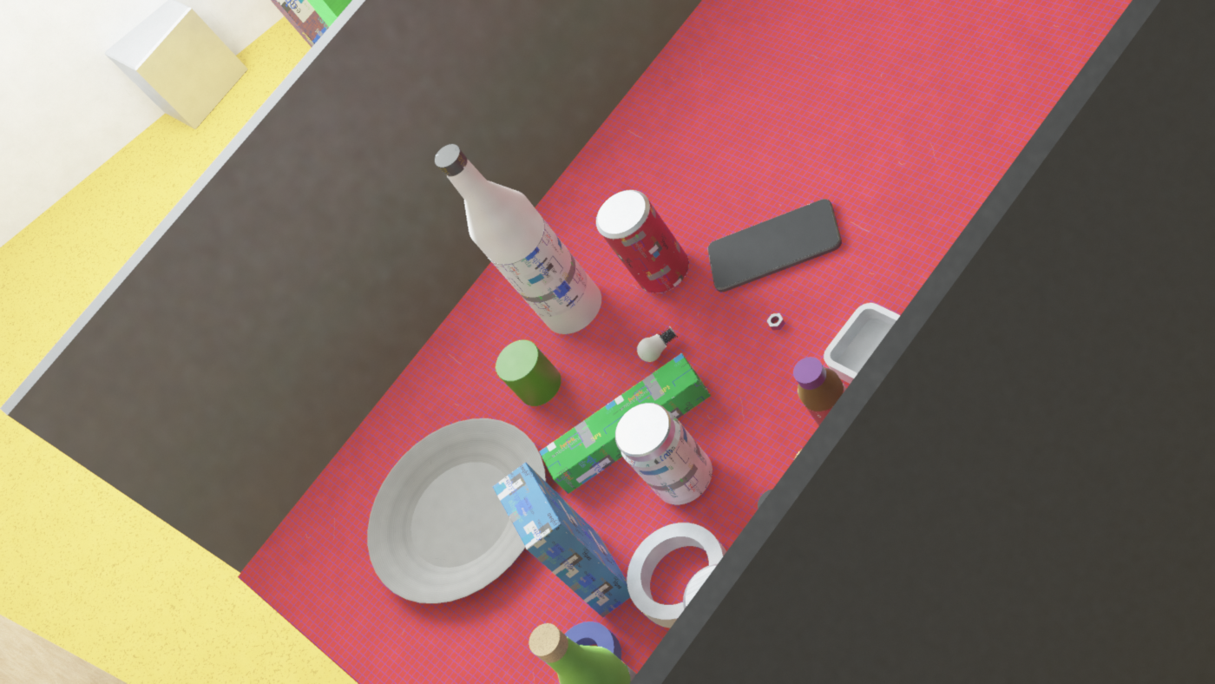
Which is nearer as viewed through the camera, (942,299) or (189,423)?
(942,299)

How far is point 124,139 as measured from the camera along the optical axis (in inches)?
150.71

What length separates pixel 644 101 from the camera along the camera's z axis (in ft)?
6.63

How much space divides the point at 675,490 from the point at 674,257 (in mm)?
302

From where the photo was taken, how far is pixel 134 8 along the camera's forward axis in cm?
364.1

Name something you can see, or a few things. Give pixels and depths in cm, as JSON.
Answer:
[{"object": "jar", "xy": [663, 453], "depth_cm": 159.4}, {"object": "bottle", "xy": [523, 246], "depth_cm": 174.0}]

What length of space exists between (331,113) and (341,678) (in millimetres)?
1133

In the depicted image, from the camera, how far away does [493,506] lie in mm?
1775

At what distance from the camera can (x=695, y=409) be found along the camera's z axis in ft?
5.67

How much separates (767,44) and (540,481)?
70.8cm

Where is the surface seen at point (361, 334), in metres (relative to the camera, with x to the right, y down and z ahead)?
(-0.334, -0.010, 2.139)

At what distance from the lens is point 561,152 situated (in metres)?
2.27

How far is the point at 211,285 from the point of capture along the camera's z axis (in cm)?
194.2

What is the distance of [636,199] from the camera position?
5.783 ft

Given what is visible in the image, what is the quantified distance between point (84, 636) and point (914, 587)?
2.20 meters

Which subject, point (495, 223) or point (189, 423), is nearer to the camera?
point (495, 223)

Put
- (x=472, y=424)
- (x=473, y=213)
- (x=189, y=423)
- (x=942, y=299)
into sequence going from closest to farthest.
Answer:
1. (x=942, y=299)
2. (x=473, y=213)
3. (x=472, y=424)
4. (x=189, y=423)

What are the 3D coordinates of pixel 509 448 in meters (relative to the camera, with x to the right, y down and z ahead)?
(-0.111, 0.121, 1.797)
